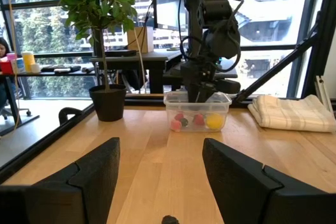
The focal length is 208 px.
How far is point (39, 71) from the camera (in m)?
2.01
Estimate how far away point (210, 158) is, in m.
0.10
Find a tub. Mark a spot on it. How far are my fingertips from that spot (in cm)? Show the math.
Where the fingertips would meet: pixel (163, 147), depth ~ 11.0 cm
Tub: pixel (197, 112), depth ~ 52.6 cm
Forward = object depth - fingertip depth = 52.6 - 11.0 = 41.6 cm
Right of the fingertips ~ 12.6 cm
Down from the fingertips ~ -1.5 cm
Total distance = sqrt(forward**2 + right**2 + down**2) = sqrt(41.6**2 + 12.6**2 + (-1.5)**2) = 43.5 cm
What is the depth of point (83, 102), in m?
3.19
